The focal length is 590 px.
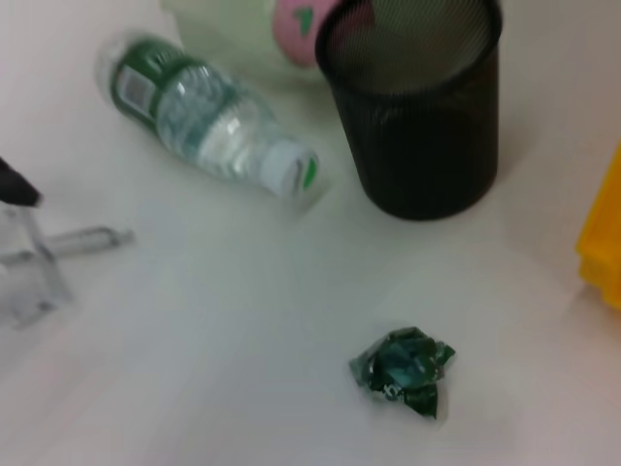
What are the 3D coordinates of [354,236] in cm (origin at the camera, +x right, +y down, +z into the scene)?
(2.1, 0.1, 33.2)

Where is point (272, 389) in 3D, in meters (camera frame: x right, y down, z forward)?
(-0.023, 0.078, 0.296)

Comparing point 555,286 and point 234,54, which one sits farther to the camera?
point 234,54

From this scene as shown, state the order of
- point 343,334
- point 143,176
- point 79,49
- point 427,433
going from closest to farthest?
point 427,433
point 343,334
point 143,176
point 79,49

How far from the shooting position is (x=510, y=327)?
0.28 metres

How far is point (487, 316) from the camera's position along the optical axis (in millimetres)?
288

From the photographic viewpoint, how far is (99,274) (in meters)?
0.36

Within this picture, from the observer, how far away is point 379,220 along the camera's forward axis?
33.3 centimetres

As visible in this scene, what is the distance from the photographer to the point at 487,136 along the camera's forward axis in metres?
0.29

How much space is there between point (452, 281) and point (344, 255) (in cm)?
6.0

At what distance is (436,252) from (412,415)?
8.6cm

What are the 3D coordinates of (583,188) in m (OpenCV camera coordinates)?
(0.140, -0.024, 0.311)

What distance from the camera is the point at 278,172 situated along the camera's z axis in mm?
316

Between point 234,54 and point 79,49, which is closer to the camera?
point 234,54

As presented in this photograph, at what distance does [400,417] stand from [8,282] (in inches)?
10.37

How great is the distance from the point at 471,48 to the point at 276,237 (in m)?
0.15

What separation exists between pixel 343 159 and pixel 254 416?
16.1 centimetres

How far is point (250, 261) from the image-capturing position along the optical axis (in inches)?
13.40

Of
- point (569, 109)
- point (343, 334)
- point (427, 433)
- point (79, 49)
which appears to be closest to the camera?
point (427, 433)

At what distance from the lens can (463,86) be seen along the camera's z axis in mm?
244

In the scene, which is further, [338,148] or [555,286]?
[338,148]

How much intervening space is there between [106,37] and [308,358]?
348mm

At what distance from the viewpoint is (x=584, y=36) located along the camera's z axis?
0.36 m
